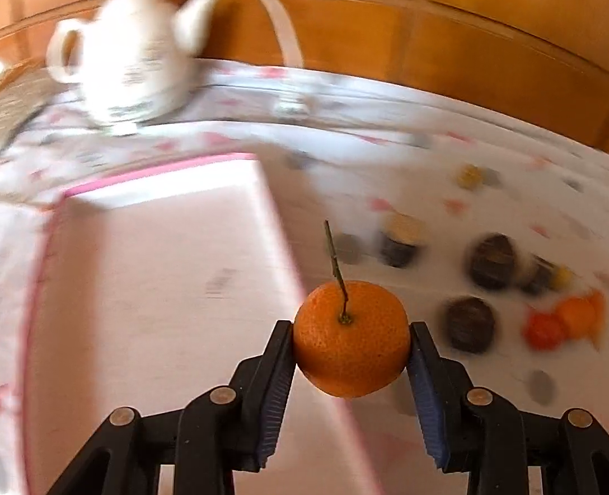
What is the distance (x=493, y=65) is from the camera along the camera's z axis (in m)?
0.387

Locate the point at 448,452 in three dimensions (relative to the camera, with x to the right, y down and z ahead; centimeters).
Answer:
(2.8, 4.3, 5.7)

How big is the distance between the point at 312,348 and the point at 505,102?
1.657 feet

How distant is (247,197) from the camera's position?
0.292 meters

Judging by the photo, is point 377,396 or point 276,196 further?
point 276,196

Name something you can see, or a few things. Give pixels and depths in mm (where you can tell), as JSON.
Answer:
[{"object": "mandarin", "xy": [351, 338]}, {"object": "pink-rimmed tray", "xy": [157, 275], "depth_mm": 236}, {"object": "tomato", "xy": [543, 331], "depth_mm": 203}, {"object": "white teapot", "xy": [131, 65], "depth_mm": 317}]

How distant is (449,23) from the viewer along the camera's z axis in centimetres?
36.3

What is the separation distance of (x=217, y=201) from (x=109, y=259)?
10.5 cm

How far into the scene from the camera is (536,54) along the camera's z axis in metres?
0.355

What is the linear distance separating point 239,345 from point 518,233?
0.284m

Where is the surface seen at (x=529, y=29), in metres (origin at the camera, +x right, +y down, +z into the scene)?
(0.304, -0.308, 0.331)

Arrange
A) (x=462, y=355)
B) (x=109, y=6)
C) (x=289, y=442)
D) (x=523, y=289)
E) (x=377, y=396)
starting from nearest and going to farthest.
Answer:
1. (x=289, y=442)
2. (x=377, y=396)
3. (x=462, y=355)
4. (x=523, y=289)
5. (x=109, y=6)

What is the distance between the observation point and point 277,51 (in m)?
0.437

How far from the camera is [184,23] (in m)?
0.337

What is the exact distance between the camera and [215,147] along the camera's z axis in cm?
32.5

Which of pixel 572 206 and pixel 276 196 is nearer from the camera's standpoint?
pixel 276 196

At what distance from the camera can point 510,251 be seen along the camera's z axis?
24.5 centimetres
